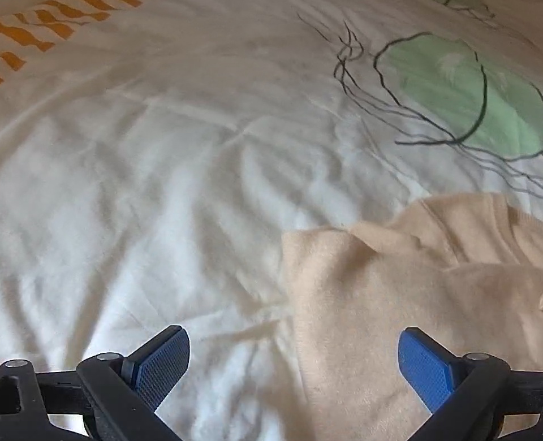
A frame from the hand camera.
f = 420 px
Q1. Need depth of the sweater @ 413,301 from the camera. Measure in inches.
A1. approx. 7.9 in

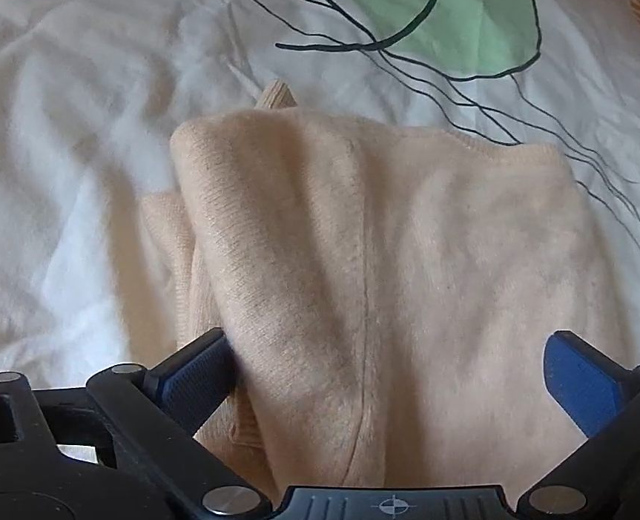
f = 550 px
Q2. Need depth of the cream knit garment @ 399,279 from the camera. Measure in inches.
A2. approx. 6.8 in

